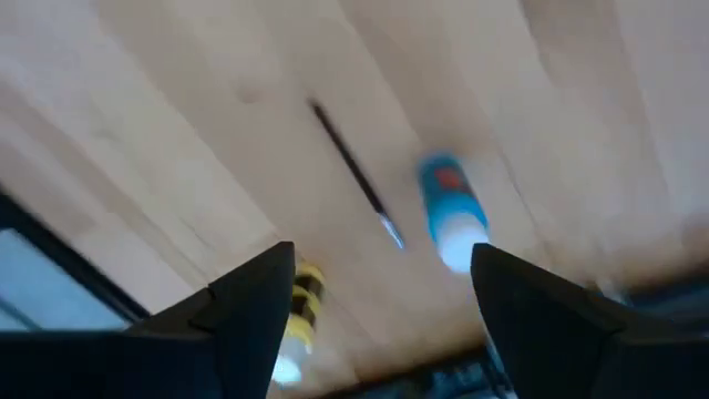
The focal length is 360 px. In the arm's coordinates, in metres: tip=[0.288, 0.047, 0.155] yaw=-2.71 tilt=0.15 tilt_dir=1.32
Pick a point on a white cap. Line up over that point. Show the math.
White cap: pixel (461, 233)
Going straight down, the gripper lands at: (390, 115)
Gap right in the picture ≈ 0.039 m
Gap up in the picture ≈ -0.035 m
Picture right, in the arm's axes = (cos(yaw), sin(yaw)) = (cos(-2.71), sin(-2.71)) = (-0.908, -0.418)
Picture up, in the arm's axes = (-sin(yaw), cos(yaw)) = (0.418, -0.908)
Move = gap right × picture right + gap up × picture up = 0.039 × (-0.908, -0.418) + (-0.035) × (0.418, -0.908) = (-0.050, 0.015) m
Goal = tip + move = (0.288, 0.047) + (-0.050, 0.015) = (0.238, 0.062) m
Length of the move = √((-0.050)² + 0.015²) = 0.052 m
Lined up before the move (within 0.02 m)? 0.052 ≥ 0.02, so no
